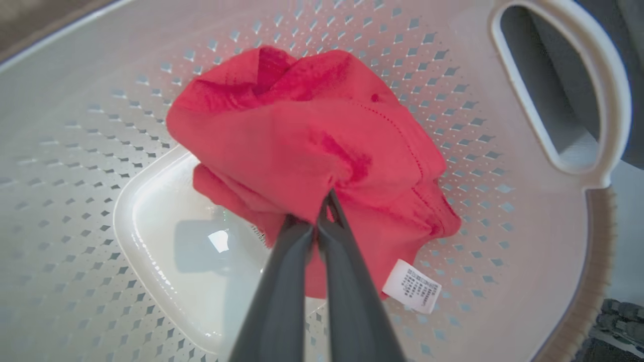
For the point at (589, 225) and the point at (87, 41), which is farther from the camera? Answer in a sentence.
Of the point at (589, 225) and the point at (87, 41), the one with the larger depth is the point at (589, 225).
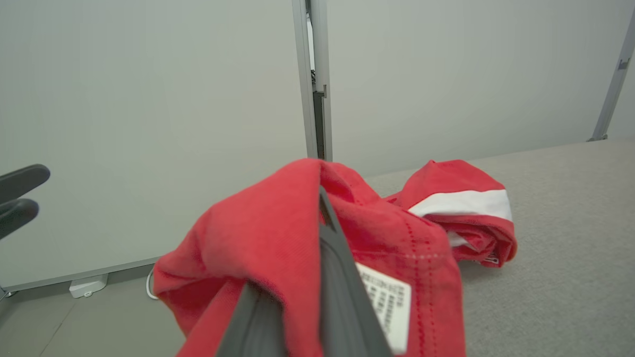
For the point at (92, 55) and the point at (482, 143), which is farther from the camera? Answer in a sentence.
Of the point at (92, 55) and the point at (482, 143), the one with the larger depth is the point at (482, 143).
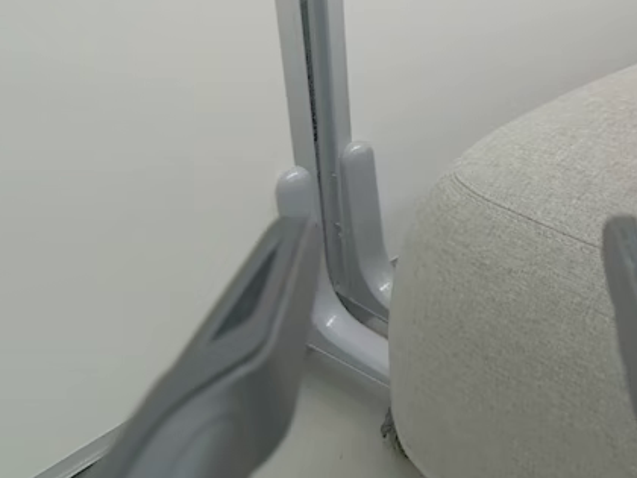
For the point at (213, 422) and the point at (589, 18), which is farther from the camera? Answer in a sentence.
Of the point at (213, 422) and the point at (589, 18), the one with the larger depth is the point at (589, 18).
